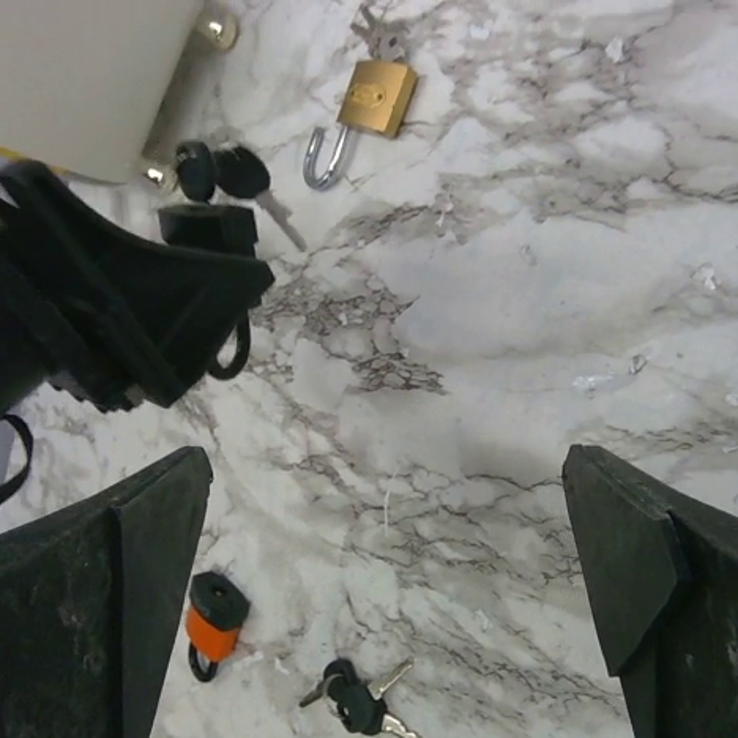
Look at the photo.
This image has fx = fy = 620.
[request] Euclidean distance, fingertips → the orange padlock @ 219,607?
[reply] Approx. 304 mm.
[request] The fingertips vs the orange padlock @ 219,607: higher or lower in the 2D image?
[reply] Higher.
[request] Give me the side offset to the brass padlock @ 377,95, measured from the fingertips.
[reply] 10 mm left.
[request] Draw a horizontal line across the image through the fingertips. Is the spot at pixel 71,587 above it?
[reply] No.
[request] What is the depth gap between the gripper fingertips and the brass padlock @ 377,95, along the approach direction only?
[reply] Approx. 280 mm.
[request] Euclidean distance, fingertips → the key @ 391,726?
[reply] Approx. 247 mm.
